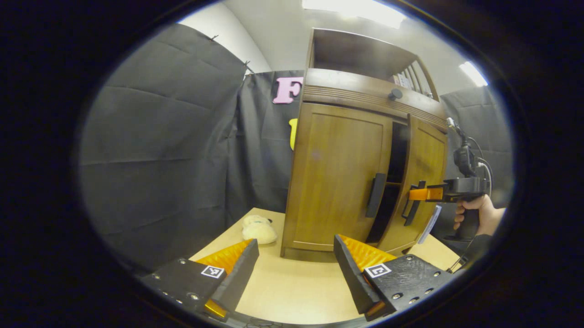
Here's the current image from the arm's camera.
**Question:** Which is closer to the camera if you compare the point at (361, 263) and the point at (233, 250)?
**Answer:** point at (361, 263)

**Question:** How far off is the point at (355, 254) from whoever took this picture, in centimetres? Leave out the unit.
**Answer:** 8.3

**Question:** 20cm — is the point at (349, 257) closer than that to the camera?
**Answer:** yes

